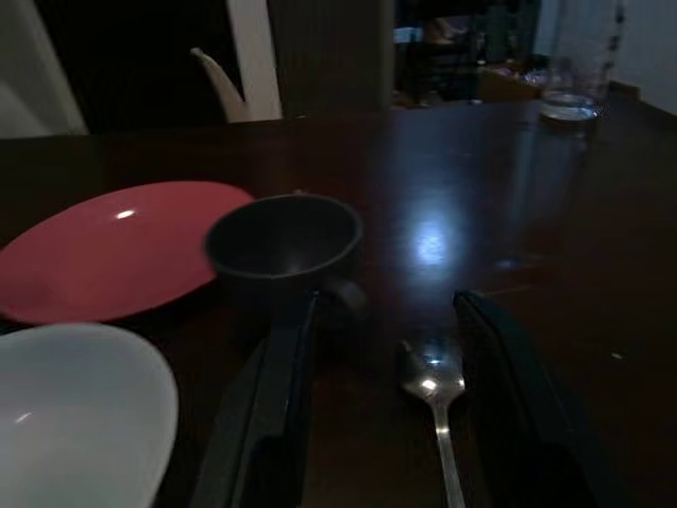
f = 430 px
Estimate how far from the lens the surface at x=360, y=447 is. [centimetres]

Approximately 19.1 cm.

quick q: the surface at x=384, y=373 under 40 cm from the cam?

Yep.

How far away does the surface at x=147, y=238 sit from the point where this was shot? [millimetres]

It's about 359 mm away.

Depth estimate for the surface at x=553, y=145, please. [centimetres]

It's roughly 49.4 cm from the lens.

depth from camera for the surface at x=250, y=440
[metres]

The camera is 0.065 m from the surface at x=250, y=440.

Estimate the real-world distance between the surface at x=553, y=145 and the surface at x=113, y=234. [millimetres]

Just about 476 mm.

